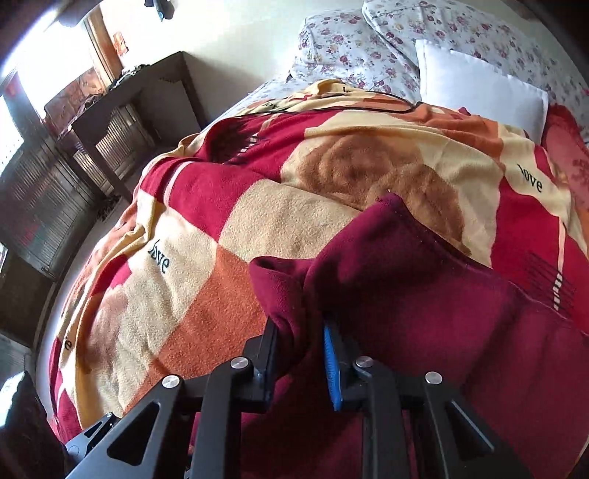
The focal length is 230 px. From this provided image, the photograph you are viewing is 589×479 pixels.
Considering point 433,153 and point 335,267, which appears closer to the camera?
point 335,267

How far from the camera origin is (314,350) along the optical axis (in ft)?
0.34

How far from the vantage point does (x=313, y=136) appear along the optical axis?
0.744 ft

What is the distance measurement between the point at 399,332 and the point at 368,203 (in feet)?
0.42

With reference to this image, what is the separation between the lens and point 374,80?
45.3 centimetres

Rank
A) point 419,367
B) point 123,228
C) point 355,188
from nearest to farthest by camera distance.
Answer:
point 419,367, point 355,188, point 123,228

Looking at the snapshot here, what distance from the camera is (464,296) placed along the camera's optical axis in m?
0.11

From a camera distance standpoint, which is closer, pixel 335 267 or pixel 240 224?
pixel 335 267

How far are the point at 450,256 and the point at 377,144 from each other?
0.15 m

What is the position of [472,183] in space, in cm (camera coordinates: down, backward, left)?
(-8.7, -18.6, -19.6)

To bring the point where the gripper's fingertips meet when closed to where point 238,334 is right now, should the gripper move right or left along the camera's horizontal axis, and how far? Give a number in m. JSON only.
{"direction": "left", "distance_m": 0.048}

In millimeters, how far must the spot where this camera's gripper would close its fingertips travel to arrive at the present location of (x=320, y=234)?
70

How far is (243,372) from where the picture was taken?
0.07 metres

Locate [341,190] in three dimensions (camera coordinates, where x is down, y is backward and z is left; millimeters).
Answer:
(-68, -208, -44)

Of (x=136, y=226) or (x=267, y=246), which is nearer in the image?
(x=267, y=246)

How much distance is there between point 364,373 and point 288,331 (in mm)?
40

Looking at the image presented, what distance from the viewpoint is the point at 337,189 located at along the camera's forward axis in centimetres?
20.9

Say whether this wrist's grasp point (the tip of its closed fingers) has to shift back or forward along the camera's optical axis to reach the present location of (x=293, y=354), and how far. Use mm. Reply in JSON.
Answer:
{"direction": "back", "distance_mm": 32}

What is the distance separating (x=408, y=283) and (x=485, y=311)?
0.06 metres

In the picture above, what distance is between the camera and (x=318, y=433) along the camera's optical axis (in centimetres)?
10.7

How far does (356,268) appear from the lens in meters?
0.11

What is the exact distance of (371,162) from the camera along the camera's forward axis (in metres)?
0.20

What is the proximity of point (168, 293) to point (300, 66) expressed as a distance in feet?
2.57

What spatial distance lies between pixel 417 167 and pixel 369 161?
51 millimetres

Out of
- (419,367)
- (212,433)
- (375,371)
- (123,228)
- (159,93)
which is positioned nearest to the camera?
(212,433)

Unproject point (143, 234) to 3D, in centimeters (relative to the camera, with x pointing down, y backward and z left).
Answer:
(-3.8, -26.9, 21.7)

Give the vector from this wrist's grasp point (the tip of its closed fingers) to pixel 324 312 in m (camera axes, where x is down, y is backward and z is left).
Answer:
(-0.011, 0.019, -0.013)
